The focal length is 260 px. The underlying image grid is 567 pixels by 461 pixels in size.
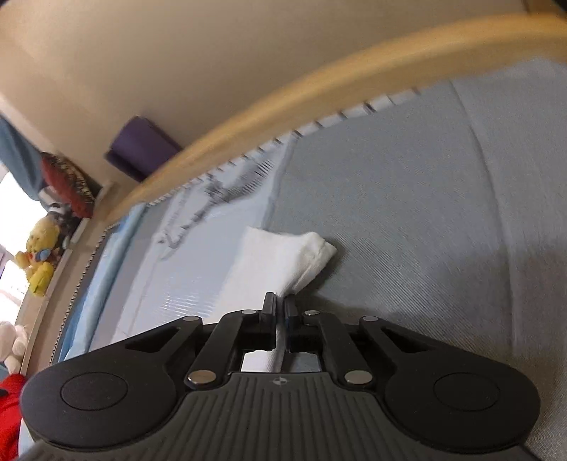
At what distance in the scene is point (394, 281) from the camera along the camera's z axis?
0.432ft

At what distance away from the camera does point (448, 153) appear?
14.6cm

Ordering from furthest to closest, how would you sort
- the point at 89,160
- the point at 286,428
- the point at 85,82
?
1. the point at 89,160
2. the point at 85,82
3. the point at 286,428

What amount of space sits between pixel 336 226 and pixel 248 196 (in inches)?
5.37

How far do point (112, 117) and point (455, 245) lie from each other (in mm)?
1265

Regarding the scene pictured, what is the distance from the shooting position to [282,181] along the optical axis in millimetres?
260

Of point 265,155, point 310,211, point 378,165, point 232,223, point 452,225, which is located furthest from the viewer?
point 265,155

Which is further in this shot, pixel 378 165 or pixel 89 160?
pixel 89 160

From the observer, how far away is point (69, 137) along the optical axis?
33.79 inches

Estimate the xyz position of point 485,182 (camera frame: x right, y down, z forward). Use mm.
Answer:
(118, -32, 118)

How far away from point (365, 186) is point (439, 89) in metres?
0.124

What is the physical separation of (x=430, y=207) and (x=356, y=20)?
0.539 metres

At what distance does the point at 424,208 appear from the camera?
0.141 meters

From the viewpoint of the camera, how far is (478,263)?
103 mm

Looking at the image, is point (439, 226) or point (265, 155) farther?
point (265, 155)

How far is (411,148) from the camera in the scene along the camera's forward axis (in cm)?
17.0

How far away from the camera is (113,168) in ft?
3.283

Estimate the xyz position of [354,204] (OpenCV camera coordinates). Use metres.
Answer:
(0.052, -0.024, 0.181)

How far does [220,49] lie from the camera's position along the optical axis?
58.4 centimetres

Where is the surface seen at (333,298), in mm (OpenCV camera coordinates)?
(31, 36, 151)

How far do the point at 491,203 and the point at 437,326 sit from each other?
0.074 m

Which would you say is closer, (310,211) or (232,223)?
(310,211)

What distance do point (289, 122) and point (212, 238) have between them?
6.65 inches
